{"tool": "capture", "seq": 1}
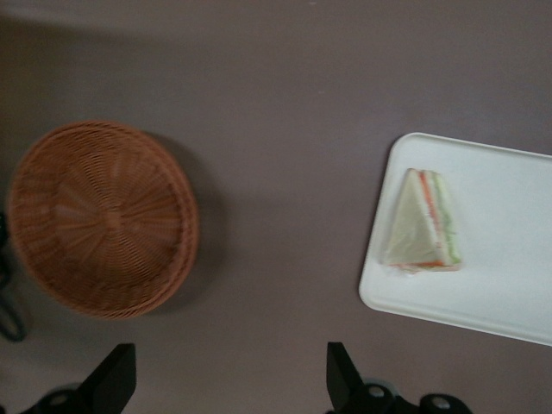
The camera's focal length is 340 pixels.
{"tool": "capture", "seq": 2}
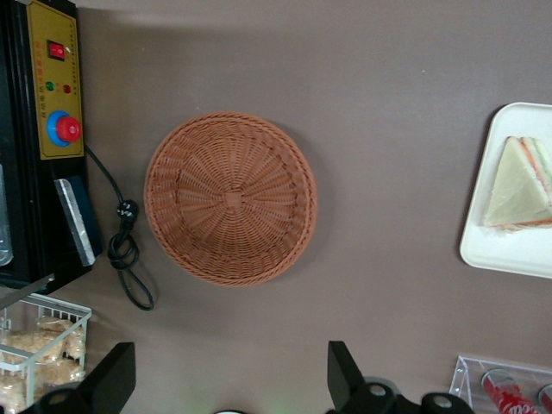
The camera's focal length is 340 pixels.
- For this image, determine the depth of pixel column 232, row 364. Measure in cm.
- ~67.5cm
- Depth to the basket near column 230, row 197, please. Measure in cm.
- ~59.2cm
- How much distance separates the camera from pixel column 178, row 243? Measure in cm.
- ~59.5cm
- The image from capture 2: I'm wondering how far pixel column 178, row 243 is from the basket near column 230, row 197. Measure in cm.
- ~12.3cm
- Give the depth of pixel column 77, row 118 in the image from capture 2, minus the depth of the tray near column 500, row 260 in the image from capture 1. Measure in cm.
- 10.7cm
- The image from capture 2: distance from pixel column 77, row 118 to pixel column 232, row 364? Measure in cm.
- ~54.9cm
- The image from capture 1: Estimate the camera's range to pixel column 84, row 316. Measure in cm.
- ~56.5cm
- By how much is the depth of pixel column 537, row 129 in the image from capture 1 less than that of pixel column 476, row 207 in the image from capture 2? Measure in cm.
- 8.7cm
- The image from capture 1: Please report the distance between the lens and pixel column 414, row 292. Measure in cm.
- ~50.0cm
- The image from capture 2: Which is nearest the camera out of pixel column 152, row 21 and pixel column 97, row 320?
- pixel column 152, row 21
